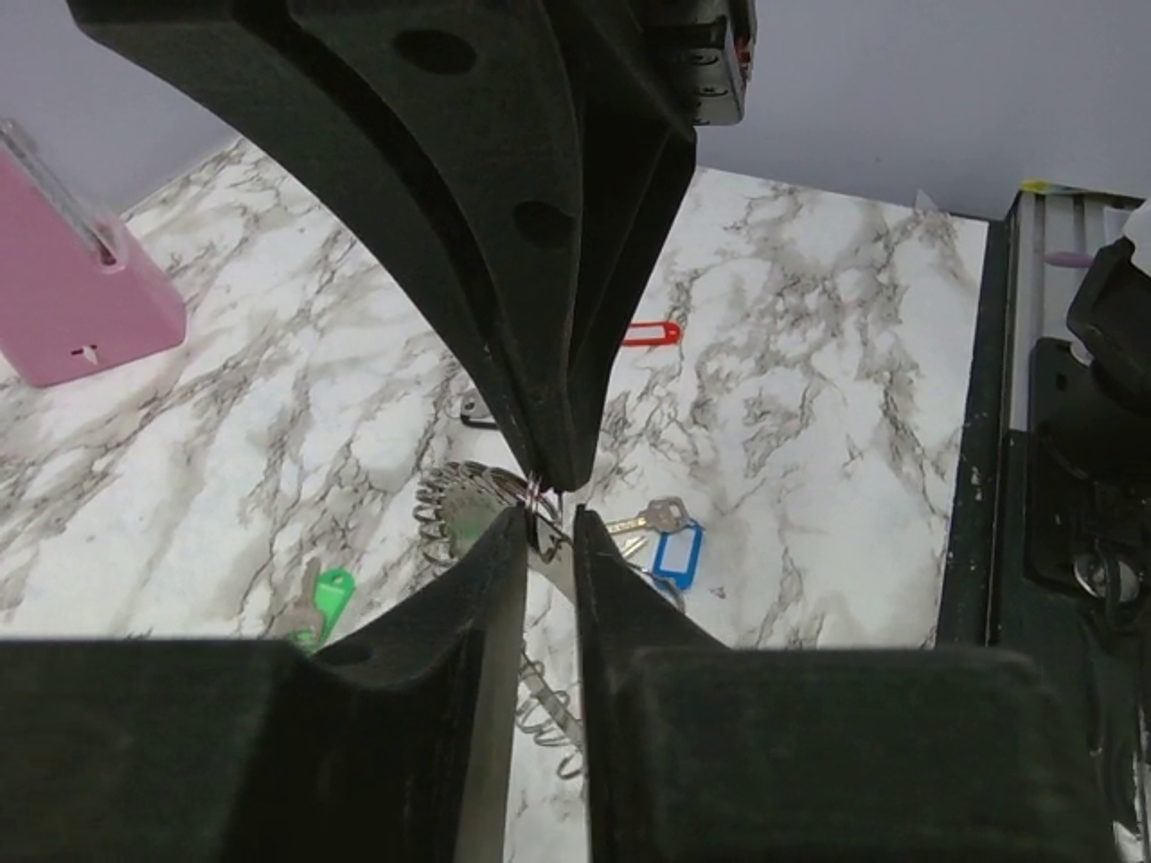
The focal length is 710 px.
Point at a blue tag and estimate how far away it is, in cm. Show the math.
Position in the image: (677, 552)
Opposite edges: (657, 547), (698, 558)
Apparent size = √((698 − 657)² + (558 − 547)²) = 42 px
Physical size ≈ 2.3 cm
Depth = focal length × physical size / apparent size = 710 × 2.3 / 42 = 38.9 cm
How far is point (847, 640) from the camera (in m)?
0.354
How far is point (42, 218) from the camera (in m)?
0.429
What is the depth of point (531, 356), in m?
0.123
